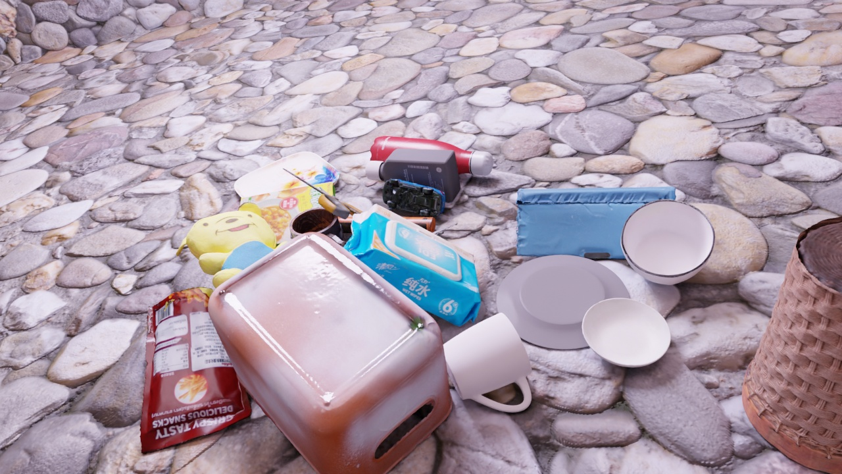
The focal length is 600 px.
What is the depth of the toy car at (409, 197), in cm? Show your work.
Edges: (382, 193), (444, 207)
True span across the line of sight ≈ 11.2 cm
Apparent span = √((444 - 382)² + (207 - 193)²) = 64 px
Depth = focal length · true span / apparent span = 600 · 11.2 / 64 = 105.0 cm
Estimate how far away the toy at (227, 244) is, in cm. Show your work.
Edges: (199, 266), (267, 222)
True span across the line of sight ≈ 11.9 cm
Apparent span = √((267 - 199)² + (266 - 222)²) = 81 px
Depth = focal length · true span / apparent span = 600 · 11.9 / 81 = 88.1 cm
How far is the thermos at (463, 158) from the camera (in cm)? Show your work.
Edges: (371, 145), (493, 163)
True span across the line of sight ≈ 23.2 cm
Apparent span = √((493 - 371)² + (163 - 145)²) = 123 px
Depth = focal length · true span / apparent span = 600 · 23.2 / 123 = 113.2 cm
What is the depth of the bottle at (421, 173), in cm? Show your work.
Edges: (380, 163), (460, 190)
True span across the line of sight ≈ 15.4 cm
Apparent span = √((460 - 380)² + (190 - 163)²) = 84 px
Depth = focal length · true span / apparent span = 600 · 15.4 / 84 = 110.0 cm
